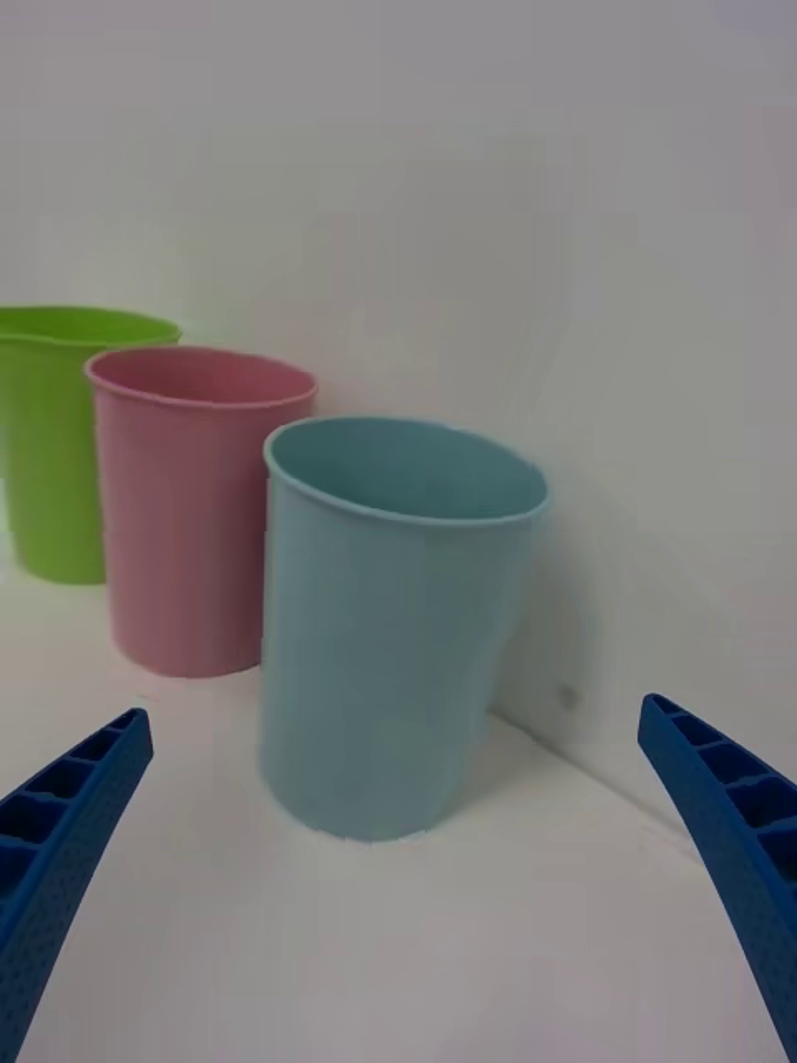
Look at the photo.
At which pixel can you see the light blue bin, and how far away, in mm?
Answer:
(389, 648), 338 millimeters
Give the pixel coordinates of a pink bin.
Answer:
(191, 514)
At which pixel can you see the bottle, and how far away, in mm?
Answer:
I don't see any bottle in this image.
